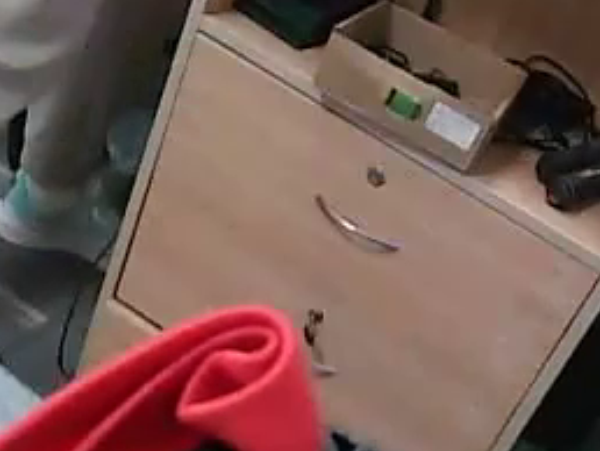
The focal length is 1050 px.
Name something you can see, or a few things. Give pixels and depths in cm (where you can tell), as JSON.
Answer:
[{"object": "wooden cabinet", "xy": [343, 256], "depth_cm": 106.3}, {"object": "small cardboard box", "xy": [419, 82]}]

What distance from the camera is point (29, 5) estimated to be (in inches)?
42.34

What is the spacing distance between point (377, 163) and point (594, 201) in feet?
0.707

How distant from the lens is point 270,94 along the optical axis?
1.027 m

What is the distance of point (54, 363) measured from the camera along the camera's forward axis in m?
1.384

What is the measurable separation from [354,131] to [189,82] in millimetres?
179

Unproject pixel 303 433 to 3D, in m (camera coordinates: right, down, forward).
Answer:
(0.000, 0.025, 0.126)

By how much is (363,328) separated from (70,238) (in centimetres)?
61.0

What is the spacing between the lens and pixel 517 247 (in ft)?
3.187

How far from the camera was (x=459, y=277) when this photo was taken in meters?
1.011

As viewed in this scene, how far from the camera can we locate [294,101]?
40.09 inches

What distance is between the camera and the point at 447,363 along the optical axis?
1058 mm

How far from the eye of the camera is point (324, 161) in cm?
103.1

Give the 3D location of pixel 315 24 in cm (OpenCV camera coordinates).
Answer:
(1.5, -19.6, 104.4)

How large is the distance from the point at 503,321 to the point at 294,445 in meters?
0.907
